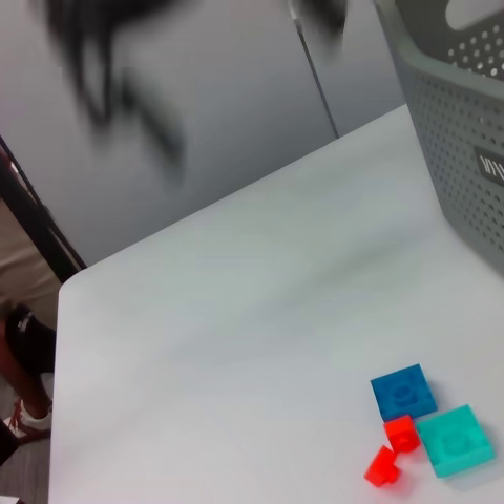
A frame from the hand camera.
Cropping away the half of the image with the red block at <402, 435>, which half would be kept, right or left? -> left
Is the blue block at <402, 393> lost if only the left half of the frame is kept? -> yes
